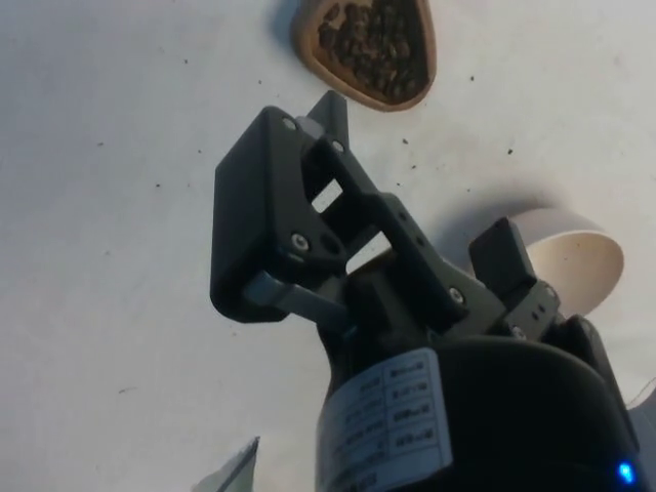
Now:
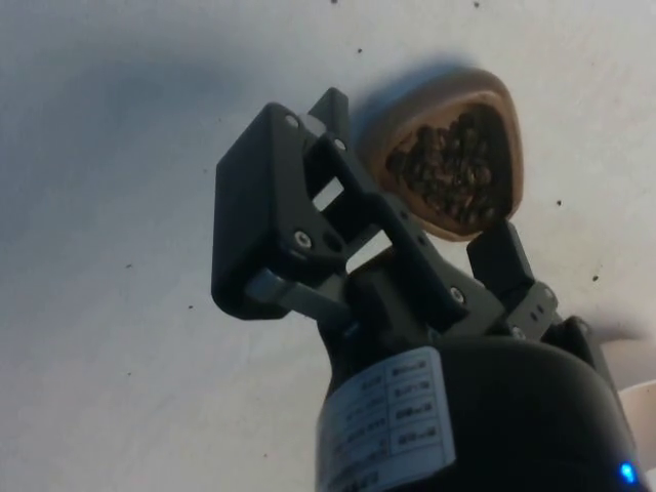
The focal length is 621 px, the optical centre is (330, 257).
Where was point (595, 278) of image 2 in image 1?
[509, 151]
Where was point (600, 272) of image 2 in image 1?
[513, 146]
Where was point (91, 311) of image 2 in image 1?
[69, 190]
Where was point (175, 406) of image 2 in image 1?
[150, 285]
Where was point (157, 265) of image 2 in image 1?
[125, 145]
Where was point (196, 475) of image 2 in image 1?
[173, 355]
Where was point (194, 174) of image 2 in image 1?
[152, 54]
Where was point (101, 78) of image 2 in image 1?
out of view
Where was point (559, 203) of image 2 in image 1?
[472, 79]
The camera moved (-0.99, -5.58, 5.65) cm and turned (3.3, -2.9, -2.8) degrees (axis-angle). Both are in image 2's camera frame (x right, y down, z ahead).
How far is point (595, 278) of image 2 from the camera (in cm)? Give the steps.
In image 1: (509, 151)
Lens distortion: small
Corrected for the turn = (509, 151) rotated by (-3.3, 2.9, 2.8) degrees = (546, 196)
Shift in y = 196 − 278 = -82 px
Pixels from centre = 196 − 257 = -61 px
Depth = (focal length × move down − pixels from centre × move ahead) / shift = (621 × (-5.58) − (-61) × 5.65) / (-82) = (-3465.18 − (-344.65)) / (-82) = -3120.53 / (-82) = 38.1 cm
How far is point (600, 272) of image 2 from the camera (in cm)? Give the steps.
In image 1: (513, 146)
Lens distortion: small
Corrected for the turn = (513, 146) rotated by (-3.3, 2.9, 2.8) degrees = (550, 191)
Shift in y = 191 − 272 = -81 px
Pixels from centre = 191 − 257 = -66 px
Depth = (focal length × move down − pixels from centre × move ahead) / shift = (621 × (-5.58) − (-66) × 5.65) / (-81) = (-3465.18 − (-372.9)) / (-81) = -3092.28 / (-81) = 38.2 cm
